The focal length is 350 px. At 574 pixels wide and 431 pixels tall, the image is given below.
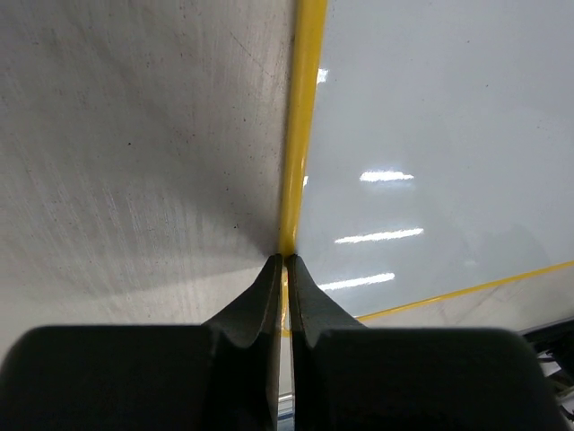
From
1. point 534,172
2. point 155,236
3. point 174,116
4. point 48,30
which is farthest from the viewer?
point 534,172

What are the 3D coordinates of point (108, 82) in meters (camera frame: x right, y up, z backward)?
(-0.041, 0.033, -0.081)

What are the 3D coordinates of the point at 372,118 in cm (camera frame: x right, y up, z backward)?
(2.7, 3.2, -10.5)

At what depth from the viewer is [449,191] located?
14.1 centimetres

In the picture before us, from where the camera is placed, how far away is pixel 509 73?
0.105m

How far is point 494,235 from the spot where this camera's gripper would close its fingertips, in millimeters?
114

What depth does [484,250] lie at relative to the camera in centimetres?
18.9

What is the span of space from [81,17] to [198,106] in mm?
30

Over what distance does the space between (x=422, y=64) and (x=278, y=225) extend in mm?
72

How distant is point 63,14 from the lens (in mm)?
70

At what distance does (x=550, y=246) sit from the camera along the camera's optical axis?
0.207 metres

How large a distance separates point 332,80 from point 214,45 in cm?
3.1

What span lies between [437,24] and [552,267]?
22.2 centimetres

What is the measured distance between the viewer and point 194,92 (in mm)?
89

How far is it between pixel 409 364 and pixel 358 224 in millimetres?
114

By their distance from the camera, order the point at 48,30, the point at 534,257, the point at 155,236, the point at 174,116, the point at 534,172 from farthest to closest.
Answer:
the point at 534,257 > the point at 534,172 > the point at 155,236 > the point at 174,116 > the point at 48,30

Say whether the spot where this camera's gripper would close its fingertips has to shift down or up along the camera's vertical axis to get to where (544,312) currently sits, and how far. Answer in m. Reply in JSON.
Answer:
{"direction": "down", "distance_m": 0.065}

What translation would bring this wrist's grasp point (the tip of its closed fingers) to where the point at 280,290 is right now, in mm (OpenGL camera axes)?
(1, -2, 47)

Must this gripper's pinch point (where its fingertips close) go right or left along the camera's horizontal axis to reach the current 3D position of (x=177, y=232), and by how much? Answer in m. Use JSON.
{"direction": "left", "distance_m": 0.036}

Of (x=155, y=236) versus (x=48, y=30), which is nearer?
(x=48, y=30)

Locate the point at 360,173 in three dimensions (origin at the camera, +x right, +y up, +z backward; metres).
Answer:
(0.027, 0.017, -0.122)

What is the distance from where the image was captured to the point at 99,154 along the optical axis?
0.094 meters

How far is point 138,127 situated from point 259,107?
0.032m

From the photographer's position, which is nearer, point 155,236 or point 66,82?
point 66,82

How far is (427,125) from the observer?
0.369 ft

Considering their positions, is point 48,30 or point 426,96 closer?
point 48,30

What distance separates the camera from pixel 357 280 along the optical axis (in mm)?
176
